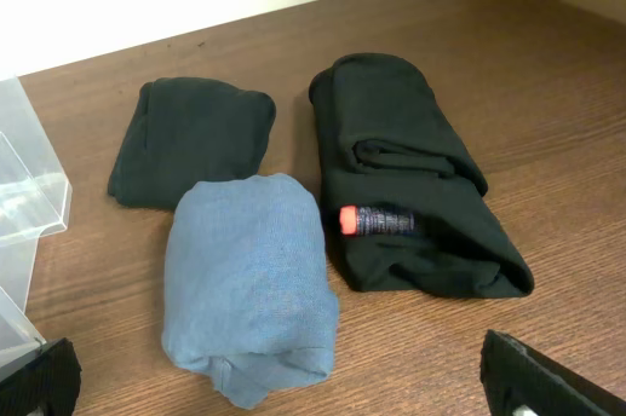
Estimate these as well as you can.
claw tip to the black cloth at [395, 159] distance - 20.0 centimeters
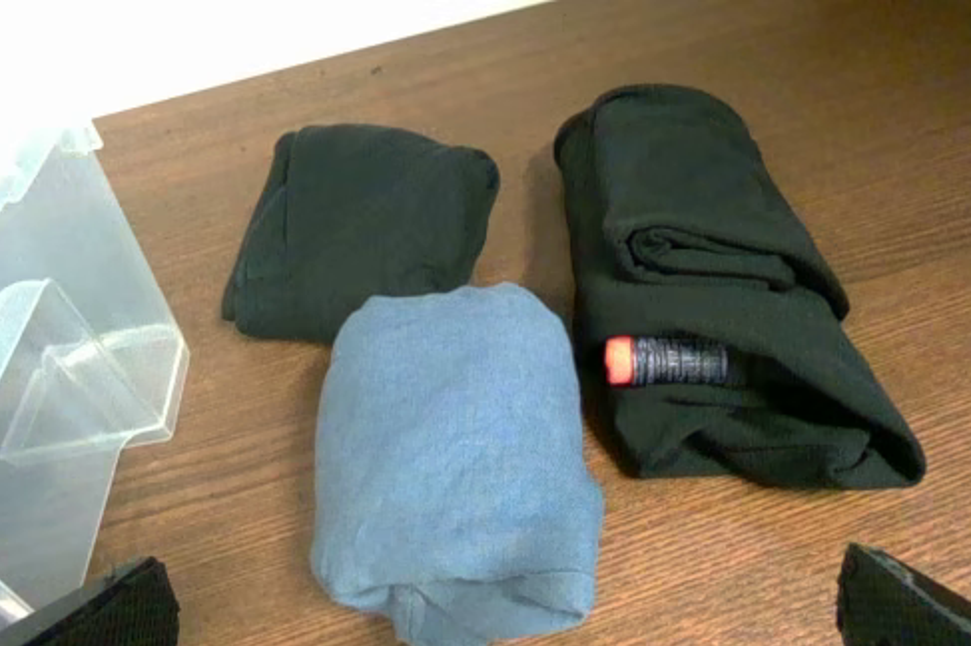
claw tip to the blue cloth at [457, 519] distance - 9.0 centimeters
